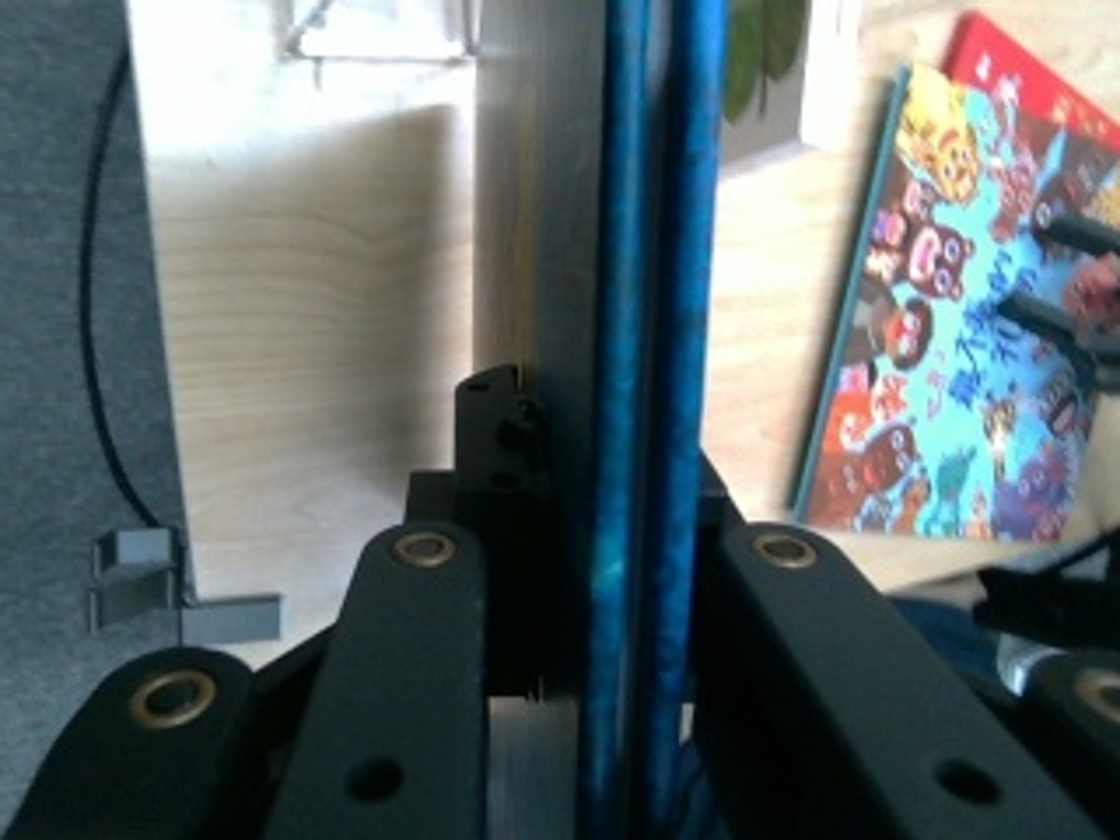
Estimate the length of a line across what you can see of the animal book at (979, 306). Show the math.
Real span ≈ 26.3 cm
Edges: (916, 533), (1033, 118)
Span in pixels = √((1033 - 916)² + (533 - 118)²) = 431 px
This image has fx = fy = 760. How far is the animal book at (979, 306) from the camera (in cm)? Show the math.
Depth = focal length × real span / span in pixels = 760 × 26.3 / 431 = 46.4 cm
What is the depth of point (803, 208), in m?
0.43
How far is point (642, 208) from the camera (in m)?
0.06
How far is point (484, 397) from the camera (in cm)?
11.7
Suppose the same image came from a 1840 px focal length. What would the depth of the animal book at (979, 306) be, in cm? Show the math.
Depth = focal length × real span / span in pixels = 1840 × 26.3 / 431 = 112.3 cm
